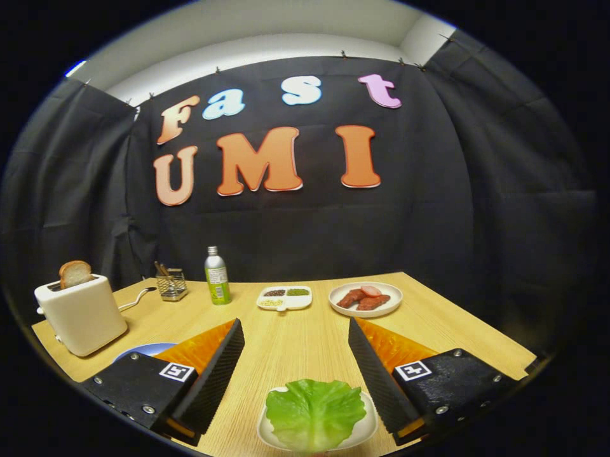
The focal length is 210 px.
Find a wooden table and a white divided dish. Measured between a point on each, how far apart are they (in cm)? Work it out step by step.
Wooden table: pixel (292, 346), depth ≈ 37.0 cm
White divided dish: pixel (284, 297), depth ≈ 60.5 cm
Difference in the image plane ≈ 5.4 cm
Depth difference = 60.5 - 37.0 = 23.5 cm
Total distance = sqrt(difference in the image plane^2 + depth difference^2) = sqrt(5.4^2 + 23.5^2) = 24.1 cm
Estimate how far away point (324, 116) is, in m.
0.74
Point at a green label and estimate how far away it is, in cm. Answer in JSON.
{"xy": [216, 276], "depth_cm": 57.4}
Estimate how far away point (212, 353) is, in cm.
9.2
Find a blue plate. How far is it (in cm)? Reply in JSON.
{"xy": [149, 349], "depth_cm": 27.9}
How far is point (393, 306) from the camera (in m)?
0.45
